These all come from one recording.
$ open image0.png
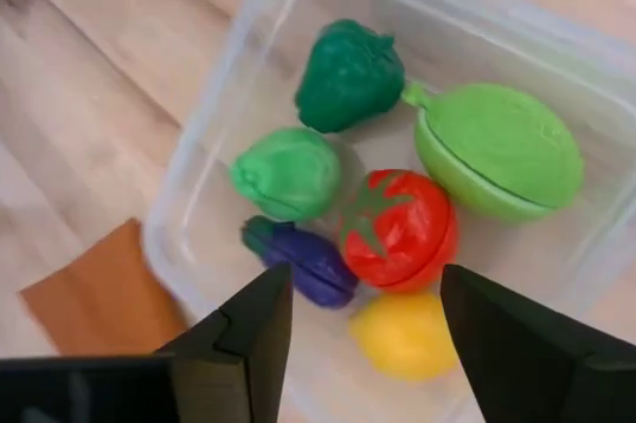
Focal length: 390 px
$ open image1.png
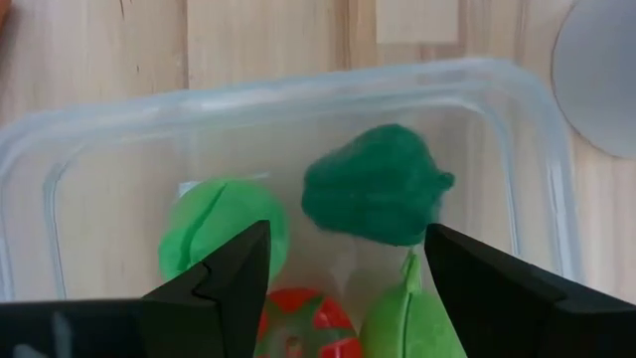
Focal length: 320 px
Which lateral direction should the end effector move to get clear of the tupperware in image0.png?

left

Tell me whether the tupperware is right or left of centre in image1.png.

left

